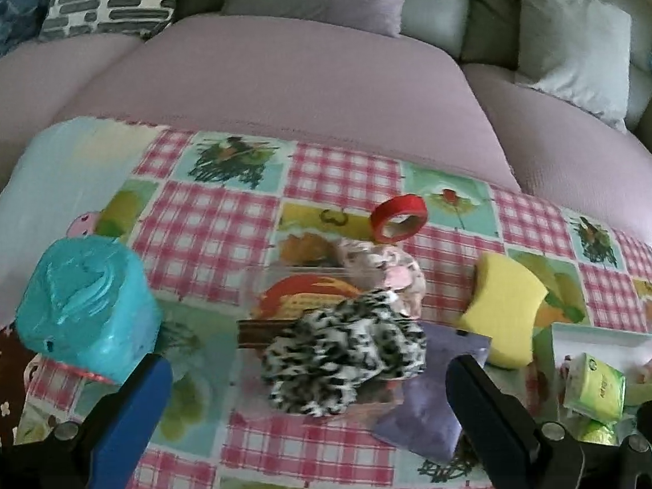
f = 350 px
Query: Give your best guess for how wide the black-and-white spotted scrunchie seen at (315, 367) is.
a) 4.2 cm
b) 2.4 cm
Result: a
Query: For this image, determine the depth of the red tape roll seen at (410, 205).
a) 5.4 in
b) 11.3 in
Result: b
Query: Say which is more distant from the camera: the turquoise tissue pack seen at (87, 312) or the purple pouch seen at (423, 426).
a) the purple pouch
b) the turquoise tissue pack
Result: a
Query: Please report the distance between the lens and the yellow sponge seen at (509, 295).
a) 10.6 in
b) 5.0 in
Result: a
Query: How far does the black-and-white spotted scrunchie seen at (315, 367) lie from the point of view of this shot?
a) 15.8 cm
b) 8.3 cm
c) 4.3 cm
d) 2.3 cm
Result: a
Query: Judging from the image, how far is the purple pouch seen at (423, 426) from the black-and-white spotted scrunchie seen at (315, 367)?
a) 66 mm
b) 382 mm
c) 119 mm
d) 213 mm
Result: c
